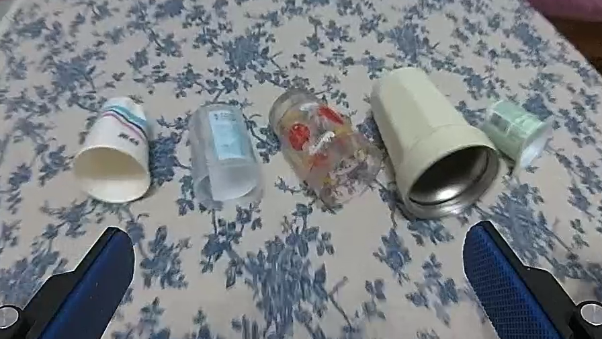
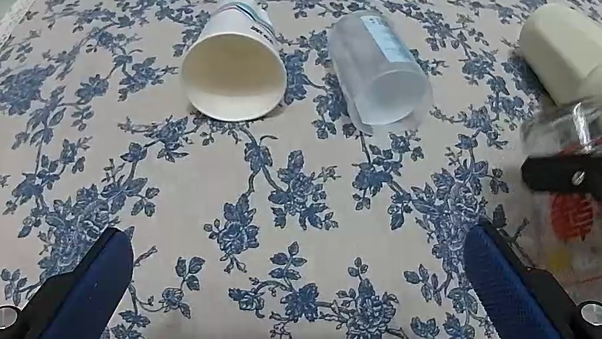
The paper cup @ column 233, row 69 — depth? approximately 0.268 m
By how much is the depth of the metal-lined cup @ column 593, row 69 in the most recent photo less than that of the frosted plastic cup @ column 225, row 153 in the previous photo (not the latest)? 0.083 m
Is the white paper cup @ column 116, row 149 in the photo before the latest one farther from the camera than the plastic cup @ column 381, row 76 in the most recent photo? yes
